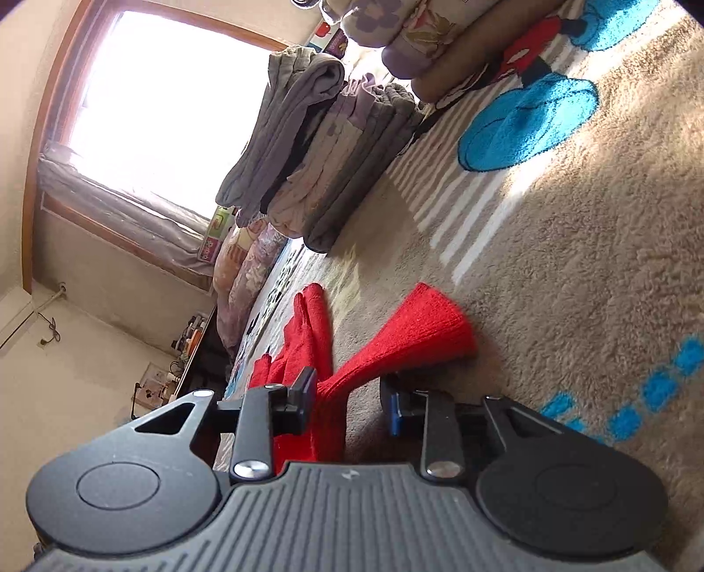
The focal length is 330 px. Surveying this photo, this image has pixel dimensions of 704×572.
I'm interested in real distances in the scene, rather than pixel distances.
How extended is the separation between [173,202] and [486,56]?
73.22 inches

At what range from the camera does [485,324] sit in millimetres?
123

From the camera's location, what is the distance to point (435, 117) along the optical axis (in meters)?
0.30

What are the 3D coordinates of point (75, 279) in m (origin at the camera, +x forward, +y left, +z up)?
(1.901, 2.132, 0.143)

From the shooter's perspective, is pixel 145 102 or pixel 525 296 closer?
pixel 525 296

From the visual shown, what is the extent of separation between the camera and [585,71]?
0.10 metres

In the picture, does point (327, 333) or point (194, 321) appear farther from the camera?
point (194, 321)

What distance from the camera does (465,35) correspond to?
0.703 feet

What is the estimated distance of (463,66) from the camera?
0.814 feet

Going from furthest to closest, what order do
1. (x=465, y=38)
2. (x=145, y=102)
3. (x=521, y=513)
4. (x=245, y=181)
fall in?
(x=145, y=102)
(x=245, y=181)
(x=465, y=38)
(x=521, y=513)

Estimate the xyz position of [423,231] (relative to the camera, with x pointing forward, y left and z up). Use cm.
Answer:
(21.4, -5.1, 4.5)

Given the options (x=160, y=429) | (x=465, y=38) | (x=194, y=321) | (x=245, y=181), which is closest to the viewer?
(x=160, y=429)

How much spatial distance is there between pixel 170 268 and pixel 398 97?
1972 mm

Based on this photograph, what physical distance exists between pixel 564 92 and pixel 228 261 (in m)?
1.52

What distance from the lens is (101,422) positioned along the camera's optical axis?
1.54 meters

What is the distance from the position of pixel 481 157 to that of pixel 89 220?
7.881 feet

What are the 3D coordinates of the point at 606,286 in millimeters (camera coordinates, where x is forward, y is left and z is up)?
(76, -78, 3)

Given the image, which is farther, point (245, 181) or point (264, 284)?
point (264, 284)

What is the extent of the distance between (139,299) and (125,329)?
361 mm

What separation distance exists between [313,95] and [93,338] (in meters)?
2.55

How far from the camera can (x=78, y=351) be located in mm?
1773

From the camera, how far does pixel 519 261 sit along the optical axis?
0.388ft

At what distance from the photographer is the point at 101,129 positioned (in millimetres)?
1380
